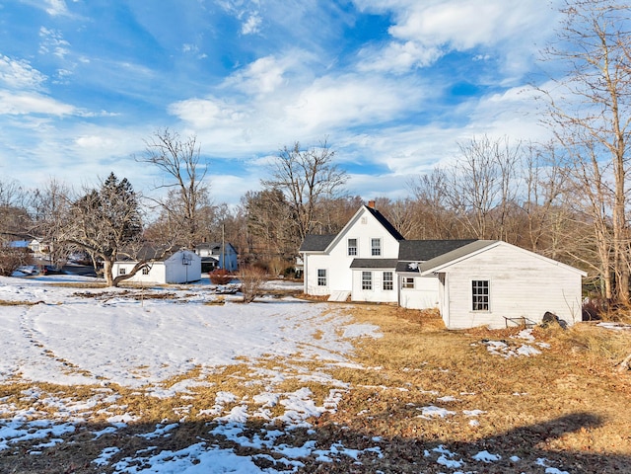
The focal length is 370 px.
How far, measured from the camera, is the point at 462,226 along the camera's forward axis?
130 feet

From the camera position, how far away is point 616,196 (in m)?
12.8

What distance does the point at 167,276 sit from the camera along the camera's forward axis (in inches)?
1480

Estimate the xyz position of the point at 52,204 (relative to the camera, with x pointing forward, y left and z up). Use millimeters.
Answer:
(29156, 20853, 2543)

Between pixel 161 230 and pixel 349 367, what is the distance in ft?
82.3

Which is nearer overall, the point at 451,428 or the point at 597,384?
the point at 451,428

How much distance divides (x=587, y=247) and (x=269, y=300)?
1891cm

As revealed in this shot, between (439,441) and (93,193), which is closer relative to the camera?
(439,441)

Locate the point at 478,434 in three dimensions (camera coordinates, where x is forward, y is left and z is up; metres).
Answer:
(6.53, -2.90, -3.50)

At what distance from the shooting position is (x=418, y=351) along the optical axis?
39.7ft

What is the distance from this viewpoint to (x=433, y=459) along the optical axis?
5.67 m

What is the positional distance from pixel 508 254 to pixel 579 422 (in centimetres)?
958

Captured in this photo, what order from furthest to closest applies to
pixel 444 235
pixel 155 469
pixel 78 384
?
pixel 444 235 → pixel 78 384 → pixel 155 469

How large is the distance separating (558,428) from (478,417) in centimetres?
137

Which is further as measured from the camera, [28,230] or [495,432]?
[28,230]

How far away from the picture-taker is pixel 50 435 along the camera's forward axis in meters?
6.08

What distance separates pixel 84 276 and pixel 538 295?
152 ft

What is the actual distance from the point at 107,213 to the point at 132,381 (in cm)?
2031

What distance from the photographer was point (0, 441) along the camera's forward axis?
5754 mm

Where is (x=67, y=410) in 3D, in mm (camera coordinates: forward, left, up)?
(7227, 4878, -3404)

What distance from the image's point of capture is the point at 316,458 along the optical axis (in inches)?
219

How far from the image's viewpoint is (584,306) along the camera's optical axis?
59.2ft

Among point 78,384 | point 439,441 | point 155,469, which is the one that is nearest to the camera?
point 155,469
